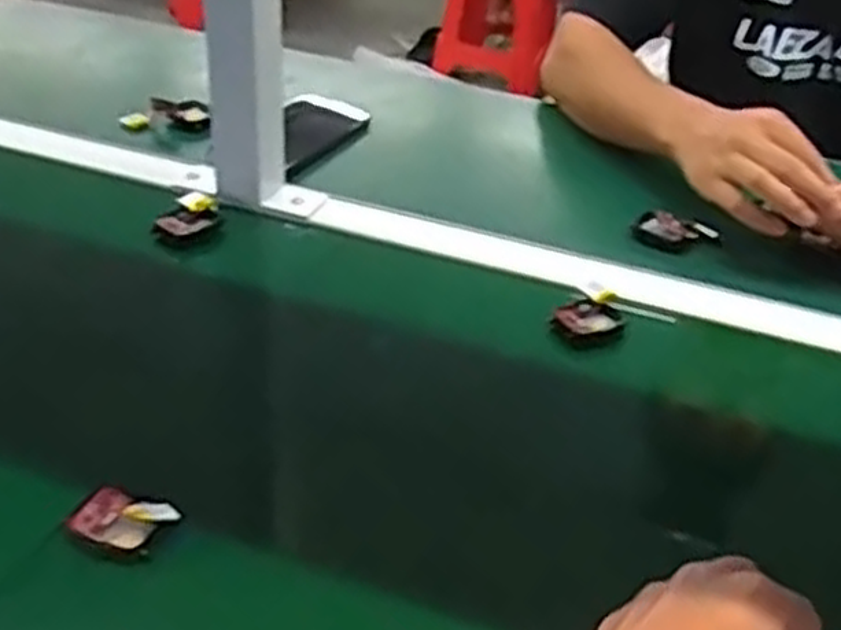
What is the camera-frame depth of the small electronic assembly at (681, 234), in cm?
76.9
